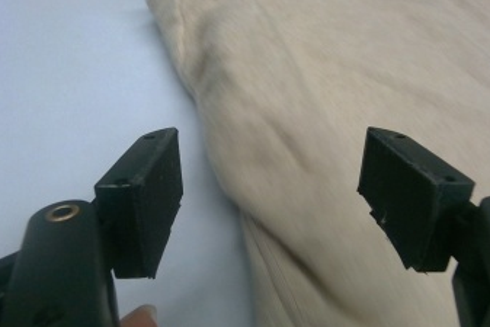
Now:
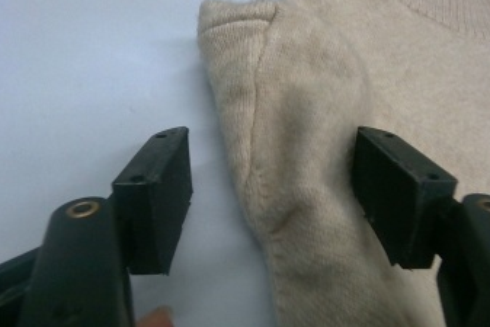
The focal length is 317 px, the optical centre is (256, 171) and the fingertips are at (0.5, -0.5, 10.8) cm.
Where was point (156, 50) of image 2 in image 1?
[118, 20]
